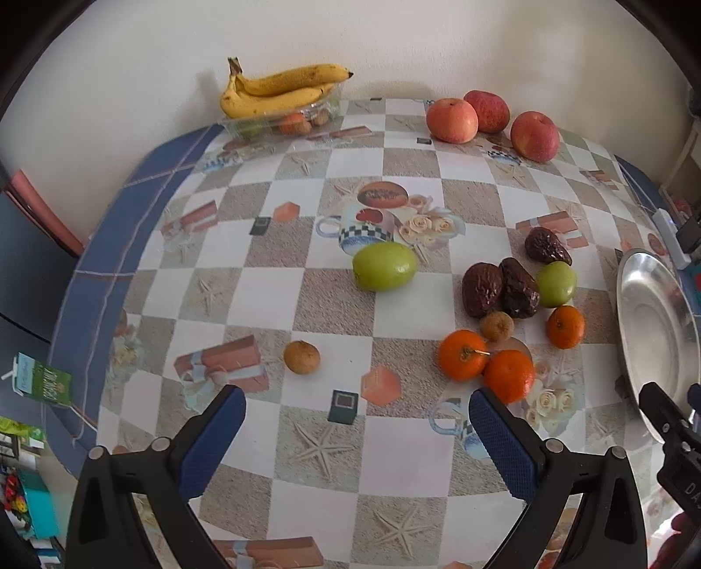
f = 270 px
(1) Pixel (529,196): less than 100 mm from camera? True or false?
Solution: False
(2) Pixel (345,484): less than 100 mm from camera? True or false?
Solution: False
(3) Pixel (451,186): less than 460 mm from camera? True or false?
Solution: True
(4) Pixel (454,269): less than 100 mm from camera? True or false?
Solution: False
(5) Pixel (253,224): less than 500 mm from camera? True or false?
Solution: True
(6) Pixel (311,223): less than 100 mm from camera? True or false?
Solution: False
